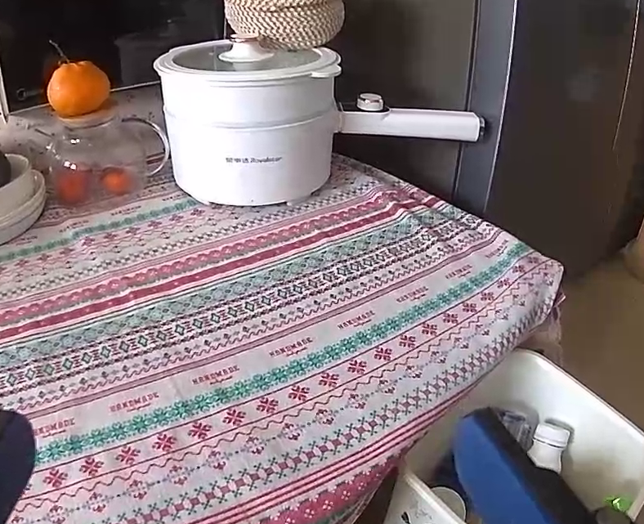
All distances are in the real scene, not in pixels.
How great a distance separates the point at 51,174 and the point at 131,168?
110mm

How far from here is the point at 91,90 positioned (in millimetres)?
544

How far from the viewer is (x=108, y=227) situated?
57.7 cm

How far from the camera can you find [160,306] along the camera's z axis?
0.47 metres

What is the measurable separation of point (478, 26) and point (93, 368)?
64.2 centimetres

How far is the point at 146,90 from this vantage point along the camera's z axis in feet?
2.42

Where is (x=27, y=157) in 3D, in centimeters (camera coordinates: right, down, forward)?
(-40.0, -14.9, 59.6)

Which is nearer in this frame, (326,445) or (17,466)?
(17,466)

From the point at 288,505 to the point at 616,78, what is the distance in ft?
2.96

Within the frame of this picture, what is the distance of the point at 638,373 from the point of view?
849 mm

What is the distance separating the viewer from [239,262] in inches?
20.99

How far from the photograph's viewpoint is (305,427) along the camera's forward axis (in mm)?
364

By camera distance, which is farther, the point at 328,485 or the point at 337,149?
the point at 337,149

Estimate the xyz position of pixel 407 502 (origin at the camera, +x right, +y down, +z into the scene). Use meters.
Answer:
(0.080, 0.207, 0.399)

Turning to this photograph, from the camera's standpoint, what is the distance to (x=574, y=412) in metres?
0.47

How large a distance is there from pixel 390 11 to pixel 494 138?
0.954 feet

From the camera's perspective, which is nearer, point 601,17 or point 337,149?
point 601,17

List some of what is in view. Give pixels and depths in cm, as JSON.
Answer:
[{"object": "white electric pot", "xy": [248, 132], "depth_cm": 55.1}, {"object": "woven basket", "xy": [283, 6], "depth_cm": 55.8}, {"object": "microwave", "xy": [135, 13], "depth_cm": 62.1}, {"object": "orange", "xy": [78, 88], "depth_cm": 53.3}, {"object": "table", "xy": [143, 347], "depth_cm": 41.9}]
